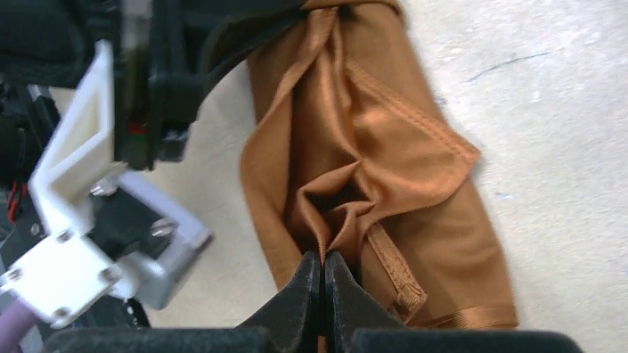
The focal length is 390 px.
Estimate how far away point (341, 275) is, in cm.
11.5
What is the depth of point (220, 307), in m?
0.246
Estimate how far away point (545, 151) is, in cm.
16.5
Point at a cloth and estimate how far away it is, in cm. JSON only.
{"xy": [357, 162], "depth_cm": 18.6}
